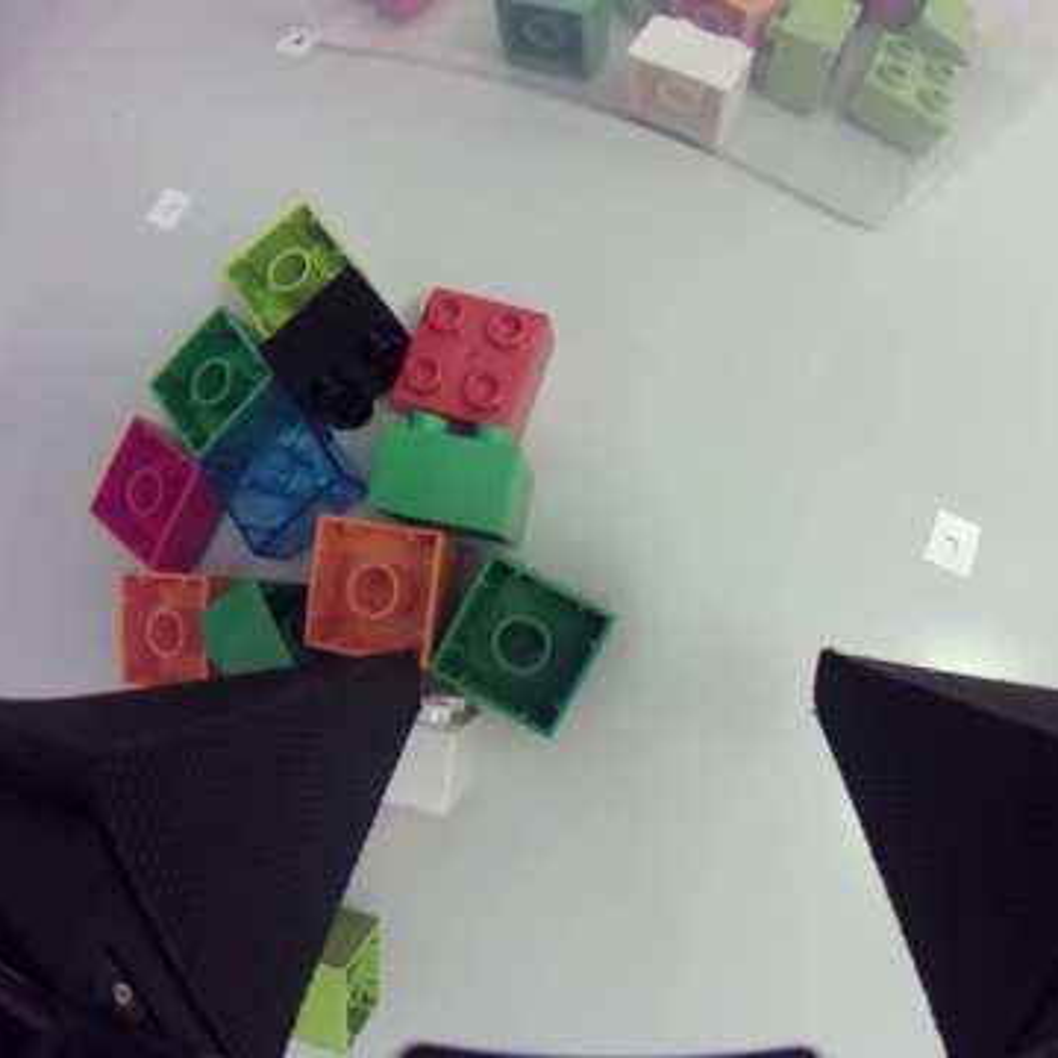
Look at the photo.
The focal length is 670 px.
**Could you tell me whether the dark green brick at pixel x=524, y=639 would fit into a gap 7 cm wide?**
Yes

**Checking: how far is the white brick at pixel x=427, y=771 from my camera right now?**
13.0 cm

**Need depth of the orange brick at pixel x=374, y=583 from the camera.**
15.0 cm

